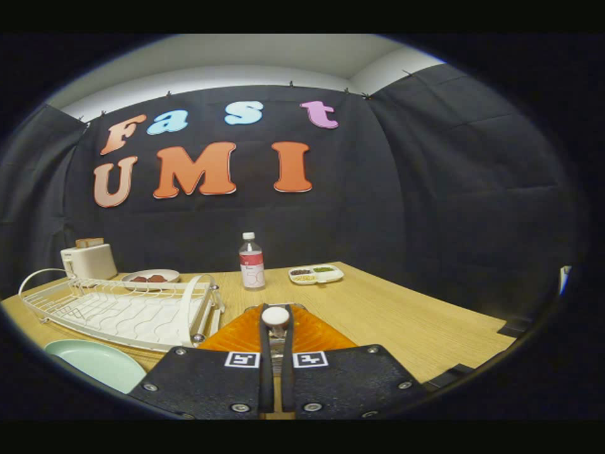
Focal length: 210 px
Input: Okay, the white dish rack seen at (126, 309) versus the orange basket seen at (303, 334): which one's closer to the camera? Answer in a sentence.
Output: In the depth comparison of the white dish rack seen at (126, 309) and the orange basket seen at (303, 334), the closer one is the orange basket.
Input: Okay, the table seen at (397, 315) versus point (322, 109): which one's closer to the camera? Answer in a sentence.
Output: In the depth comparison of the table seen at (397, 315) and point (322, 109), the closer one is the table seen at (397, 315).
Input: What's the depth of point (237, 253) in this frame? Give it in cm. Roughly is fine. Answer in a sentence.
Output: The estimated depth of point (237, 253) from the camera is 75 centimeters.
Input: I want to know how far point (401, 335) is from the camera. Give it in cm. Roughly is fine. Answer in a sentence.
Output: The estimated depth of point (401, 335) from the camera is 26 centimeters.
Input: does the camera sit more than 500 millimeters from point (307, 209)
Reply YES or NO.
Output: YES
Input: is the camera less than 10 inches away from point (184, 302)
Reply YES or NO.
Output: YES
